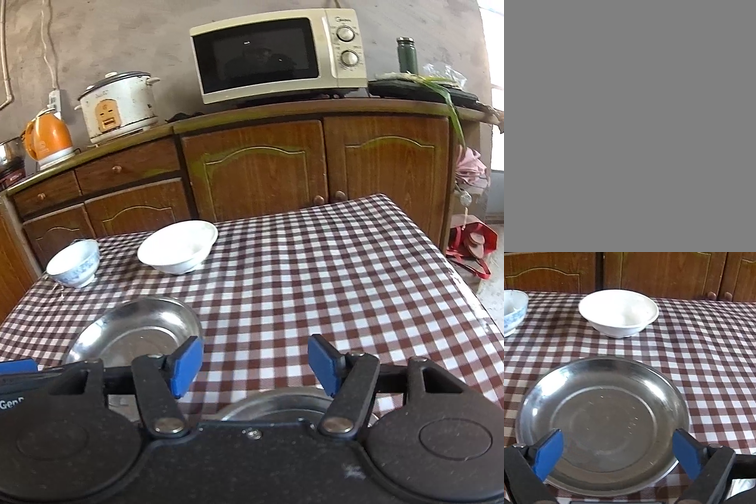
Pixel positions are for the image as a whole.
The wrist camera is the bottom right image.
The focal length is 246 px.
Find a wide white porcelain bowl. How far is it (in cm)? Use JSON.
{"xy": [619, 313], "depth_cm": 51.1}
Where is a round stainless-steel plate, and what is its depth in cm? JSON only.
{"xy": [601, 426], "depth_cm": 31.6}
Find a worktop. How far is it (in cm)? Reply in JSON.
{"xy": [735, 357], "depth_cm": 45.4}
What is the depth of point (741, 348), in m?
0.477
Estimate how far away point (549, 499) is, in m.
0.065
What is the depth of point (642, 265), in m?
0.691
